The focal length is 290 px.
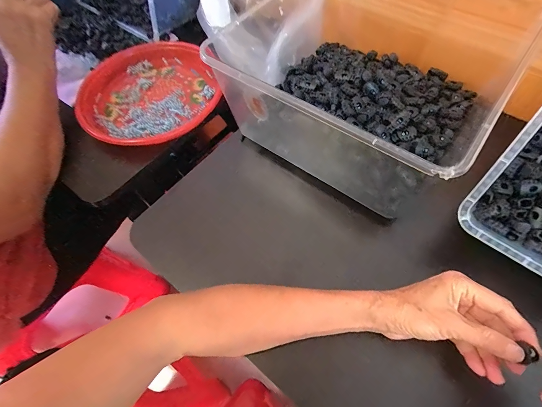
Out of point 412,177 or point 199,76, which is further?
point 199,76

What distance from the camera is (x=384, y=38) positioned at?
1.628 feet

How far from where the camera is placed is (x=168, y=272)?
0.454 m

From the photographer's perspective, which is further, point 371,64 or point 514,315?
point 371,64

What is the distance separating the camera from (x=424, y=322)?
0.860 ft

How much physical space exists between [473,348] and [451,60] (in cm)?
39.9

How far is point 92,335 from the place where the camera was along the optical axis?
0.243m

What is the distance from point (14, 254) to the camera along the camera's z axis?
51.5 cm

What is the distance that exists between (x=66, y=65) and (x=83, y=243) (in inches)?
14.28

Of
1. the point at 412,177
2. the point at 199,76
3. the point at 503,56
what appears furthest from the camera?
the point at 199,76

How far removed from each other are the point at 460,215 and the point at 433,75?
0.907 feet

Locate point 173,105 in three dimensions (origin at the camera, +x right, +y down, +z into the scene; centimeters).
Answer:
(-16.5, -16.5, 49.6)

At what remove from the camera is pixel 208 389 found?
834 mm

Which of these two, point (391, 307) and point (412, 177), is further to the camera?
point (412, 177)

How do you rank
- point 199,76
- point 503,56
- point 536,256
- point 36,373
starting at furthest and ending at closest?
point 199,76, point 503,56, point 536,256, point 36,373

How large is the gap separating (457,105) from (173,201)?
421 millimetres

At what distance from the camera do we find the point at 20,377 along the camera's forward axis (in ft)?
0.668

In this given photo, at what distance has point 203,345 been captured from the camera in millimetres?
273

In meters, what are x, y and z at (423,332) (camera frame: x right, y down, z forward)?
(0.137, 0.116, 0.263)

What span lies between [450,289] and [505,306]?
0.137 ft

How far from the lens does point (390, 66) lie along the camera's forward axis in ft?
1.551

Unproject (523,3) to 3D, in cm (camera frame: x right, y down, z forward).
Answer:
(30.4, -24.0, 35.4)

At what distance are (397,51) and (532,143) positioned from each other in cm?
28.5
